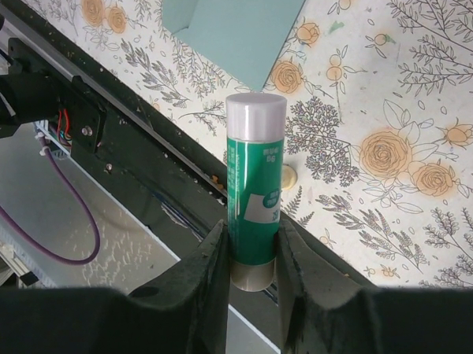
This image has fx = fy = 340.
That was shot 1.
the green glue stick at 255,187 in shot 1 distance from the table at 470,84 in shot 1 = 8 in
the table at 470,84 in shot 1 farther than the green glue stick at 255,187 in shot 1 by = 4 in
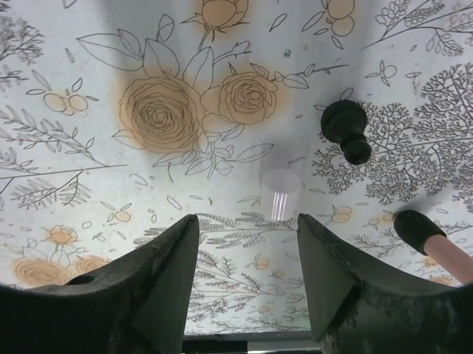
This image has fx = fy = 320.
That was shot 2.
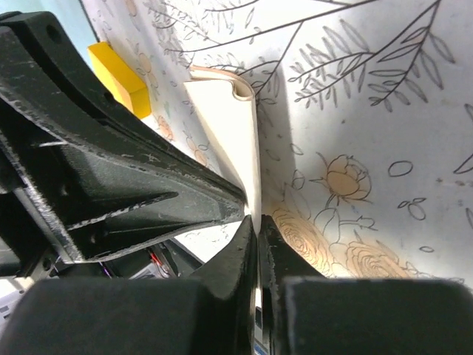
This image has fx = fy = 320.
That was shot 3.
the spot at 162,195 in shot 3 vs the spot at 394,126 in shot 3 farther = the spot at 162,195 in shot 3
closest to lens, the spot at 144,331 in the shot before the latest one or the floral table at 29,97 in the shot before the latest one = the spot at 144,331 in the shot before the latest one
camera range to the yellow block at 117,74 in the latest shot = 8 in
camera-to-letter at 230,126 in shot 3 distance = 5 in
